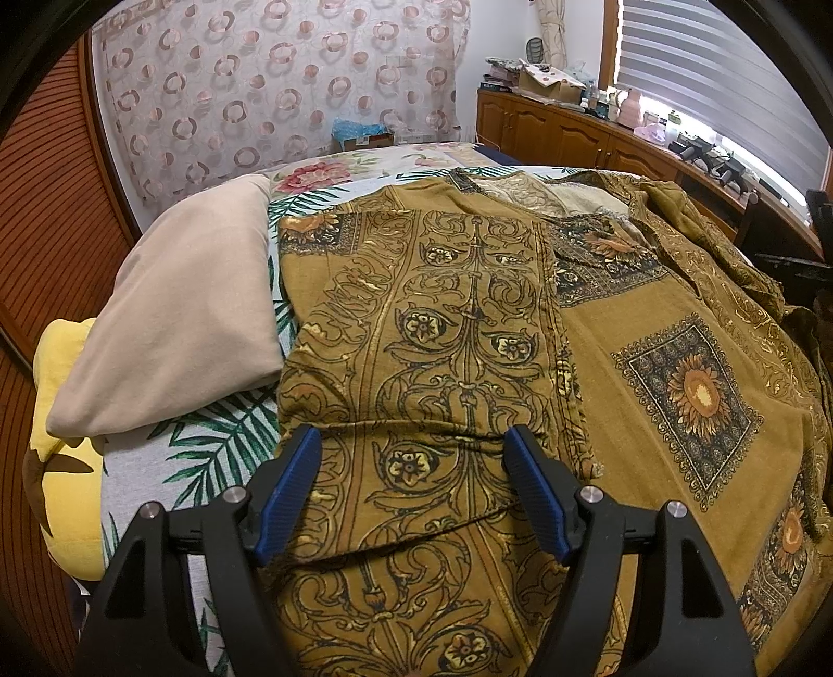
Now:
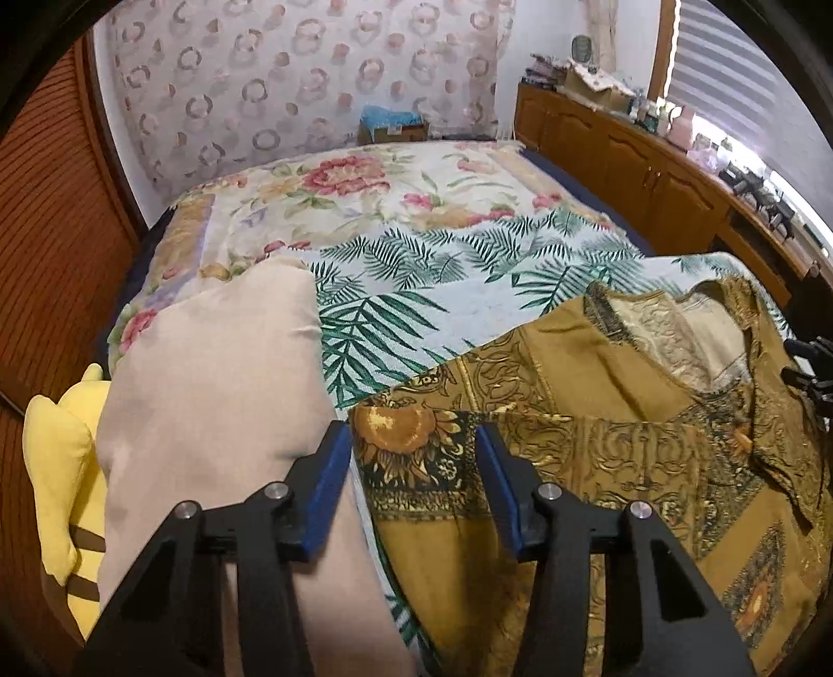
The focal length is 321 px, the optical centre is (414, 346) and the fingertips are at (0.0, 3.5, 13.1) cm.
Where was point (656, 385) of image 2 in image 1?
[504, 210]
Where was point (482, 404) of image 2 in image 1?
[354, 211]
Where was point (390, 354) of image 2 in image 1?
[308, 208]
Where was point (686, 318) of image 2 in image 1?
[547, 185]
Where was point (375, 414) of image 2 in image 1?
[290, 218]
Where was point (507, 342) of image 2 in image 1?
[379, 193]
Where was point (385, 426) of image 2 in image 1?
[295, 222]
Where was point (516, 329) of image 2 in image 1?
[386, 187]
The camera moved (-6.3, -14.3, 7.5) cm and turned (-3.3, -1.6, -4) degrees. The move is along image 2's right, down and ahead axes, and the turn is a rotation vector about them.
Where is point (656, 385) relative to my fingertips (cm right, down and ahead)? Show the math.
Match in image 1: (504, 210)
Lens distortion: too large to triangulate
Depth ≈ 15.2 cm
Right of the camera ≈ 14.7 cm
Down from the camera ≈ 2.4 cm
From the fingertips = (right, down, depth) − fingertips = (14.7, 2.4, 15.2) − (0.0, 3.5, 13.1) = (14.7, -1.1, 2.1) cm
Between the fingers? no
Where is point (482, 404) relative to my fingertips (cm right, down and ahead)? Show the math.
Match in image 1: (354, 211)
Lens distortion: too large to triangulate
Depth ≈ 14.5 cm
Right of the camera ≈ 3.2 cm
Down from the camera ≈ 2.7 cm
From the fingertips = (right, down, depth) − fingertips = (3.2, 2.7, 14.5) − (0.0, 3.5, 13.1) = (3.2, -0.8, 1.4) cm
Between the fingers? no
